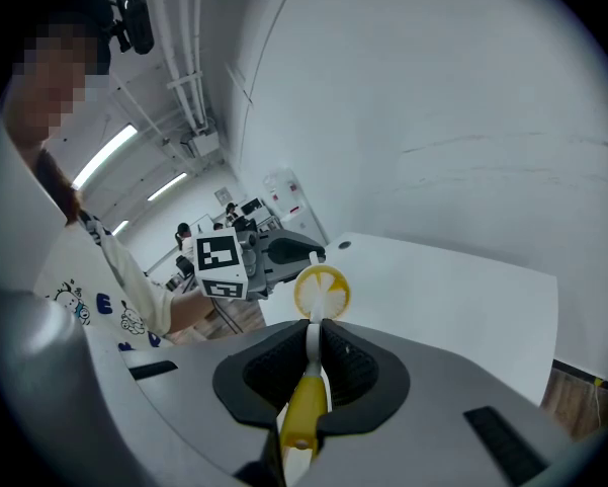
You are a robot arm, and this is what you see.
Looking through the camera, pixel 419,120 is about 0.377 m away.
Weighing pixel 347,207 against pixel 231,170 for camera distance, the nearer is pixel 347,207.
Comparing pixel 408,195 and pixel 414,310, the smaller distance from the camera belongs to pixel 414,310.
Of pixel 437,227 and pixel 396,225, the one with the larger depth is pixel 396,225.
Going straight from pixel 396,225 to pixel 437,227 covers 0.241 m.
